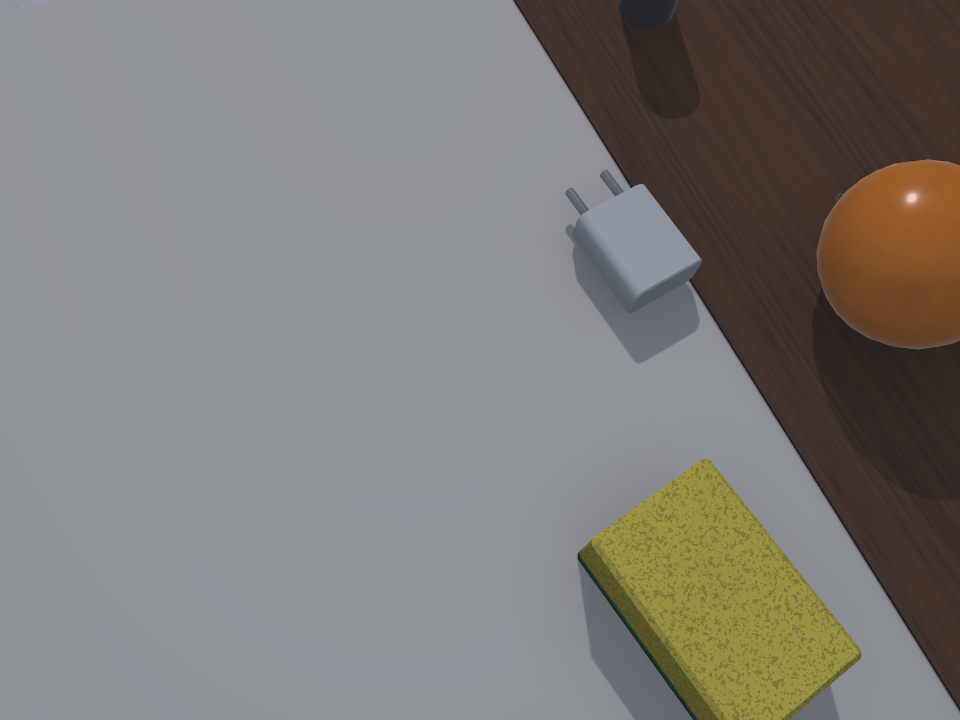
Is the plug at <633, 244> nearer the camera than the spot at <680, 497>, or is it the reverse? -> The spot at <680, 497>
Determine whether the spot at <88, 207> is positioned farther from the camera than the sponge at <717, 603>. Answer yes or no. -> Yes
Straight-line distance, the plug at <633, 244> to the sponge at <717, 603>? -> Approx. 15.1 centimeters
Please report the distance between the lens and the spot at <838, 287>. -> Approx. 36.2 centimeters
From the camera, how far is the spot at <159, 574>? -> Approx. 34.1 centimeters
